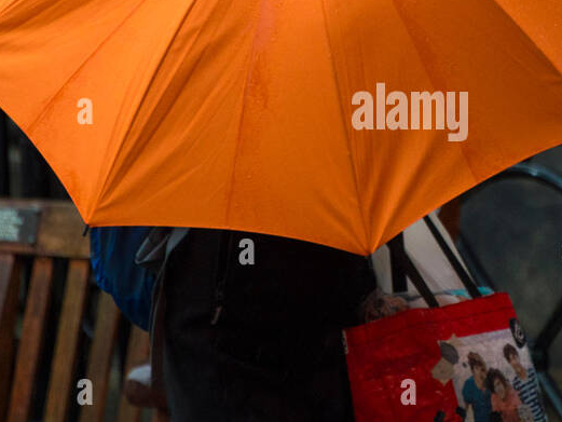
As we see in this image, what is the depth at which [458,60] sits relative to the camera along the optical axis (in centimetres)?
658

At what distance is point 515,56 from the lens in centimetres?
666

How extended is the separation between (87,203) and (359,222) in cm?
43

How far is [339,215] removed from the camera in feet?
21.0

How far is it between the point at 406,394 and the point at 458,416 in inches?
4.0

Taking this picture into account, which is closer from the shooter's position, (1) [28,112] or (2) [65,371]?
(1) [28,112]

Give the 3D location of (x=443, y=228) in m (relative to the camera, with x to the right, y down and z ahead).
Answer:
(0.31, 0.03, 7.70)

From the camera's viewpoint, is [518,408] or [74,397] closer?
[518,408]

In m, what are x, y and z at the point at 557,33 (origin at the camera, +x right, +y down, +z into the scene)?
(0.46, -0.30, 6.77)

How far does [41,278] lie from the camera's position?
34.0 feet

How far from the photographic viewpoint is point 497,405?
7.10 meters

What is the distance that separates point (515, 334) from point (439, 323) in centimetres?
19

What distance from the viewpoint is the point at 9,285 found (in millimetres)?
10374

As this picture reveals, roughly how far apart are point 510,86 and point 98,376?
3572 millimetres

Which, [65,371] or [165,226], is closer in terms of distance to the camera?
[165,226]

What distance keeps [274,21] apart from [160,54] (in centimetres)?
19

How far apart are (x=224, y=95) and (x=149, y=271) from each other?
1.08 m

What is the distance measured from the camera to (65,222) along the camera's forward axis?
33.9ft

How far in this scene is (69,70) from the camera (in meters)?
6.73

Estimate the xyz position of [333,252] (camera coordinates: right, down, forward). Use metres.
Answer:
(0.09, 0.07, 7.25)

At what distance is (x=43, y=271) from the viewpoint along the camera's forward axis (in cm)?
1036
